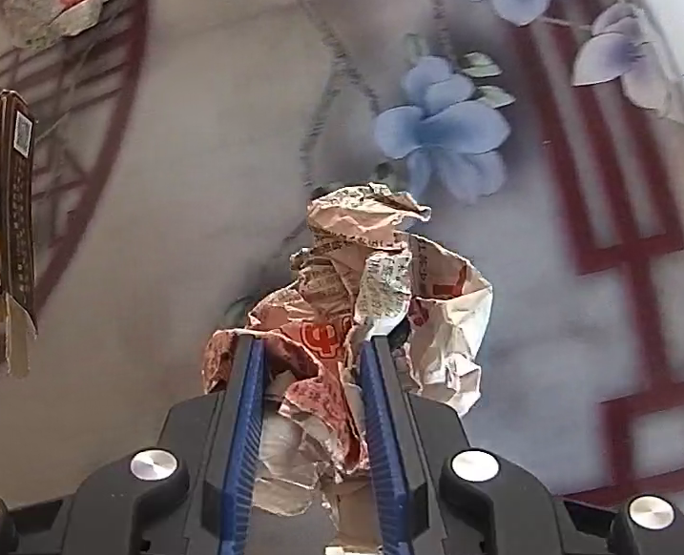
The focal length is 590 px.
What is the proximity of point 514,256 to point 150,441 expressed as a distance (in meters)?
0.164

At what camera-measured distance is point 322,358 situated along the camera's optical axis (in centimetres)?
12.5

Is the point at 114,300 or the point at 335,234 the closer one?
the point at 335,234

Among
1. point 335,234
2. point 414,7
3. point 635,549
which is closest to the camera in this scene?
point 635,549

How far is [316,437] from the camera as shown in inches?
4.46

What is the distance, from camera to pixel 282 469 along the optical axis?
0.116 meters

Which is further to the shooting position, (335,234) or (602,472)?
(602,472)

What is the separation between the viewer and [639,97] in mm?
197

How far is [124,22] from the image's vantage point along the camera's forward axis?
0.301 m

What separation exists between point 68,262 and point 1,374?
7.4cm

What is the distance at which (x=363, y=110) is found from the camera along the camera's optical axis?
235 mm

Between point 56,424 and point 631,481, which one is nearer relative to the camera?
point 631,481

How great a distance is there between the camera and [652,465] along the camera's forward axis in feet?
0.556

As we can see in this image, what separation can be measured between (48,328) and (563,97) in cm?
25.7

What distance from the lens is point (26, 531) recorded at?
0.220ft

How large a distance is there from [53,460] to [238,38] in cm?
22.5

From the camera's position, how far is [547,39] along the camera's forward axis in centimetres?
21.5

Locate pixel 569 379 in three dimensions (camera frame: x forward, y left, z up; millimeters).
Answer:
(187, -77, -36)

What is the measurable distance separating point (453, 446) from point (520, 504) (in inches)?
0.69

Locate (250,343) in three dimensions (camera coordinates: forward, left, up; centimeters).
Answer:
(11.5, 1.8, -1.3)

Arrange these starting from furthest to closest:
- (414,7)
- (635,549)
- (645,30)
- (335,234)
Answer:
(414,7) → (645,30) → (335,234) → (635,549)

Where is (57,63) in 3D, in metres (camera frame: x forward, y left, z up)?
(0.314, 0.175, 0.129)

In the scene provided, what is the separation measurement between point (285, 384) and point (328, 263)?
1.45 inches
